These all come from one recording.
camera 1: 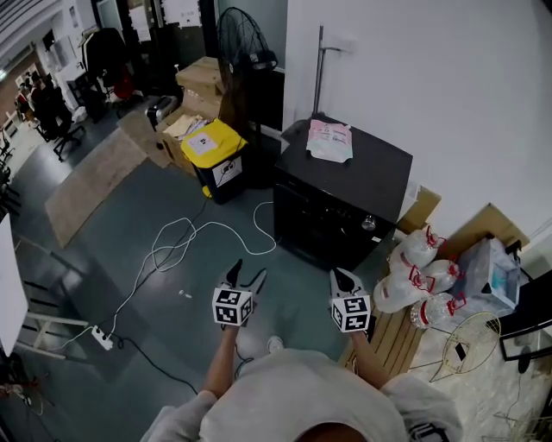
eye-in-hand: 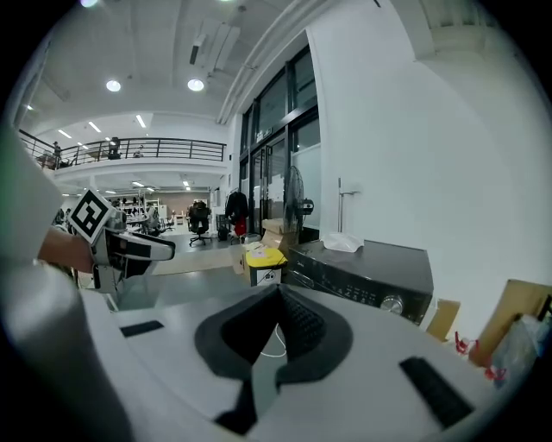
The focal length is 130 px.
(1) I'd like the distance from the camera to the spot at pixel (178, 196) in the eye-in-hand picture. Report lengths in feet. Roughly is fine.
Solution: In camera coordinates, the spot at pixel (178, 196) in the eye-in-hand picture has a depth of 21 feet.
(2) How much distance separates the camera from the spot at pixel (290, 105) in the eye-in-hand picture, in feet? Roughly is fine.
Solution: The z-distance from the camera to the spot at pixel (290, 105) in the eye-in-hand picture is 7 feet.
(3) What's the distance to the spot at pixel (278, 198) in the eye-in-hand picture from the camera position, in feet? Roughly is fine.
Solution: Seen from the camera, the spot at pixel (278, 198) in the eye-in-hand picture lies at a depth of 9 feet.
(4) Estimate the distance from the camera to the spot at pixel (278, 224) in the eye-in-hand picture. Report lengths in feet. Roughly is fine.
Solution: Relative to the camera, the spot at pixel (278, 224) in the eye-in-hand picture sits at a depth of 6 feet.
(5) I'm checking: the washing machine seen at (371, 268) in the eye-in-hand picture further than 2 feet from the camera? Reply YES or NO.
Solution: NO.
